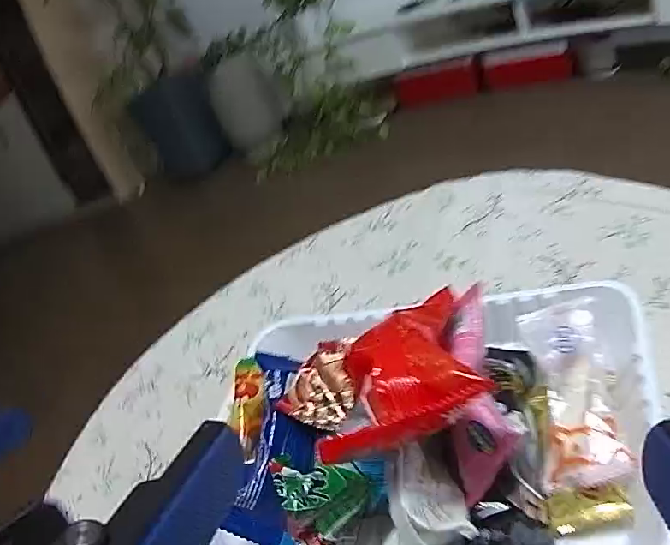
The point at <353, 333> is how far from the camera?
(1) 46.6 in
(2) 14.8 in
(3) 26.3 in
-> (2)
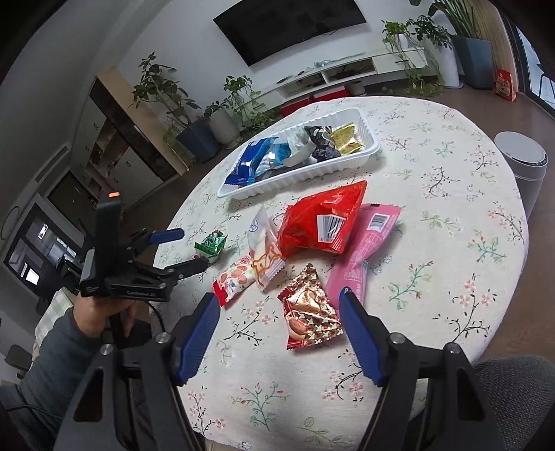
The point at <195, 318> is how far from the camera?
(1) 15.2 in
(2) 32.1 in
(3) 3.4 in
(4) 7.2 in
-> (3)
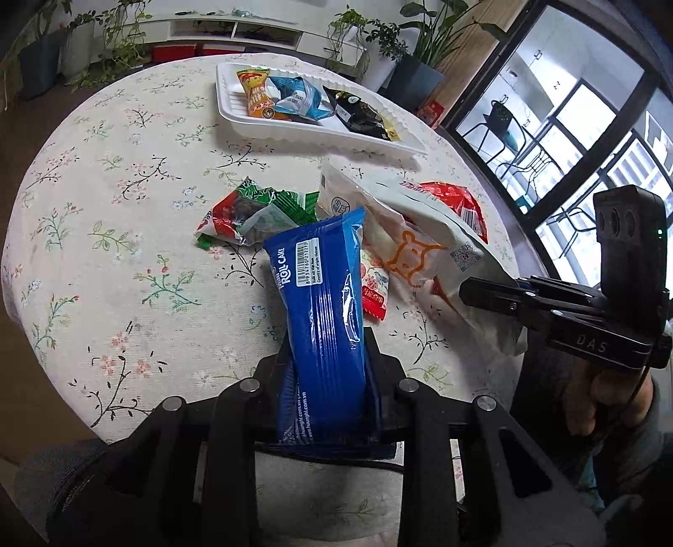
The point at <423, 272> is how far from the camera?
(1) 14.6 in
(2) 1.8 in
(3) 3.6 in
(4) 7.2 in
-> (4)
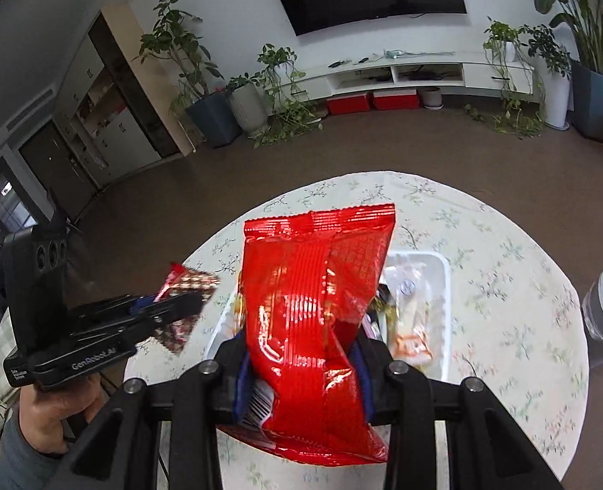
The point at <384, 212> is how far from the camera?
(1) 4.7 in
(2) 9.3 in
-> (1)
